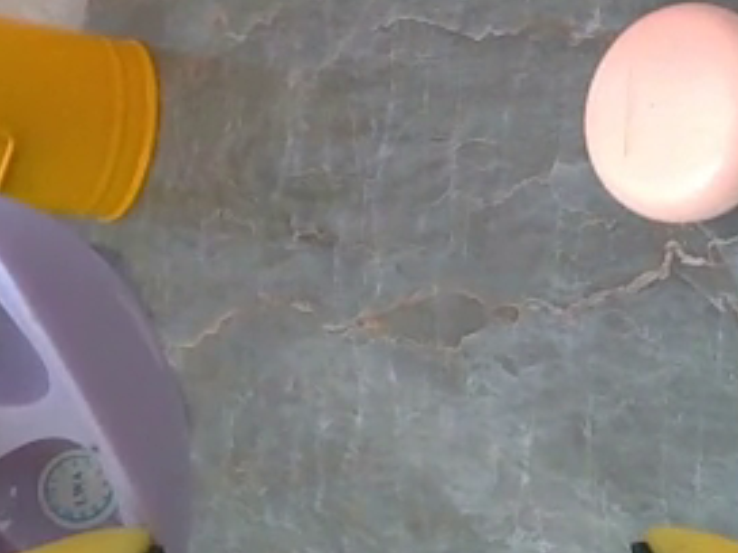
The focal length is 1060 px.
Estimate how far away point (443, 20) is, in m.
0.333
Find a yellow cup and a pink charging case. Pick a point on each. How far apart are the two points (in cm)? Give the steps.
Yellow cup: pixel (28, 112), depth ≈ 46.5 cm
Pink charging case: pixel (693, 93), depth ≈ 22.8 cm
Gap in the image plane ≈ 22.6 cm
Depth gap = 46.5 − 22.8 = 23.7 cm
Total distance = √(gap in the image plane² + depth gap²) = √(22.6² + 23.7²) = 32.7 cm
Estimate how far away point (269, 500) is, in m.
0.383
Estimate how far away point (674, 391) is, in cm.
24.6
